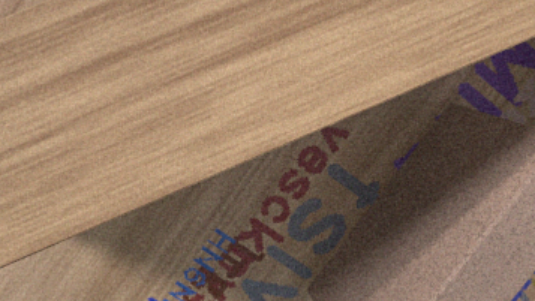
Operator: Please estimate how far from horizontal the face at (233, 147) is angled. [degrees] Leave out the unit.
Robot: 0
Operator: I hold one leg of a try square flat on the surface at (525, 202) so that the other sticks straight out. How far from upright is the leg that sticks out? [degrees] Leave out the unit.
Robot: 1
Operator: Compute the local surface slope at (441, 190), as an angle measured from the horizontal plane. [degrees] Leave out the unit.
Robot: 90
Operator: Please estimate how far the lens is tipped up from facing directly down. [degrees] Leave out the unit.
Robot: 15
